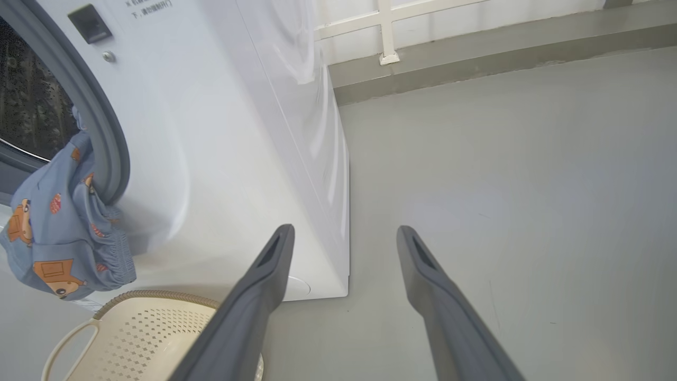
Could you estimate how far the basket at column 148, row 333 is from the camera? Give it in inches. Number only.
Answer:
17.9
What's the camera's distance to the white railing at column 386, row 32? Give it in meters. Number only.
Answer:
0.811
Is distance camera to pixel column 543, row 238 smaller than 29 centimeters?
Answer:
Nope.
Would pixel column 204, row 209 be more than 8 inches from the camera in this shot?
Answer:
Yep.
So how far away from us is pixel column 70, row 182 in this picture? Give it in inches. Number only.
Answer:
10.8
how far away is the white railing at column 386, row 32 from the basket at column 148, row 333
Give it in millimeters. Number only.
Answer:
989
